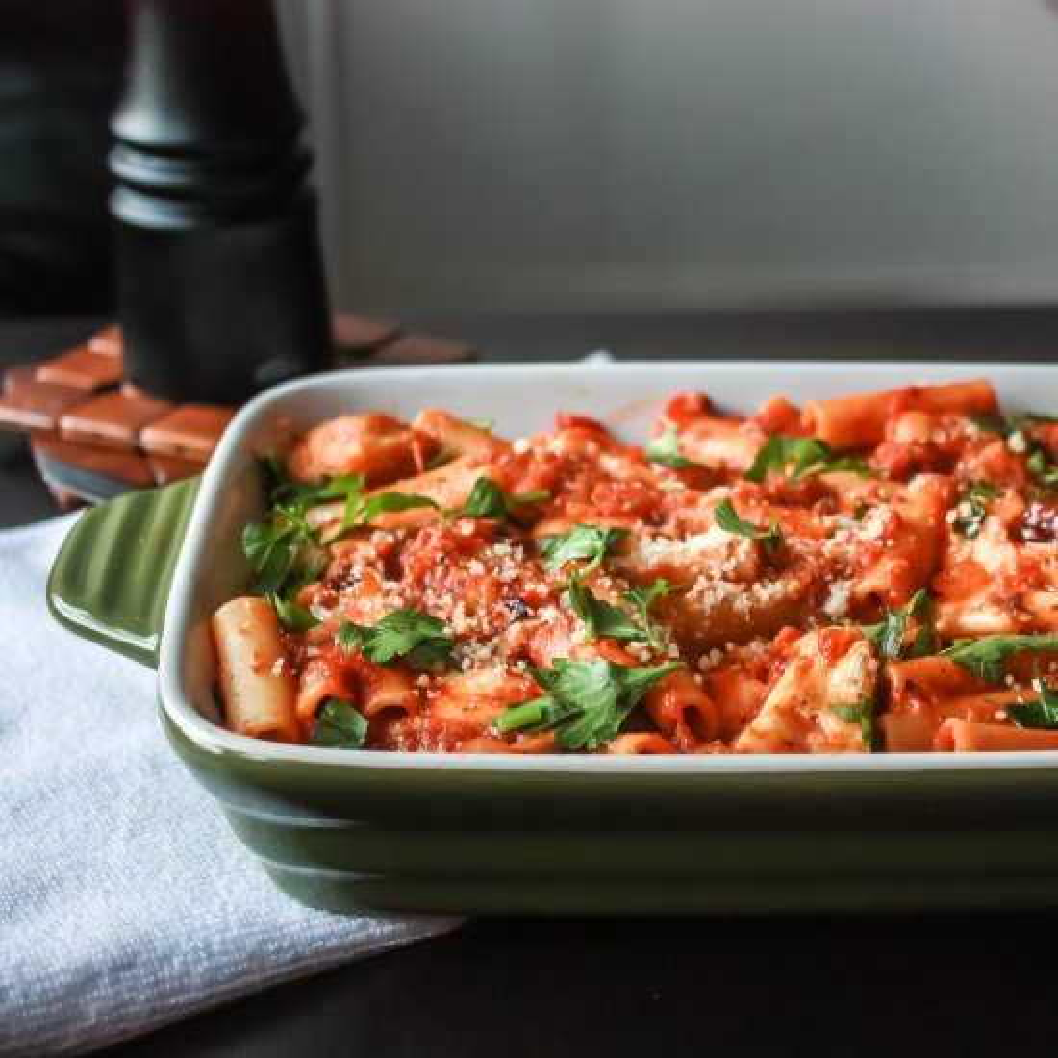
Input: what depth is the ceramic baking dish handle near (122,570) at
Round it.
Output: 67 centimetres.
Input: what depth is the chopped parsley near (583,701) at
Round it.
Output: 63 centimetres.
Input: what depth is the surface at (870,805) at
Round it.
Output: 57 centimetres.
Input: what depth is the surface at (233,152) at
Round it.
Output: 86 centimetres.
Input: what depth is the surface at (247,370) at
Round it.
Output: 88 centimetres.
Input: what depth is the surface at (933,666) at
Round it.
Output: 64 centimetres.
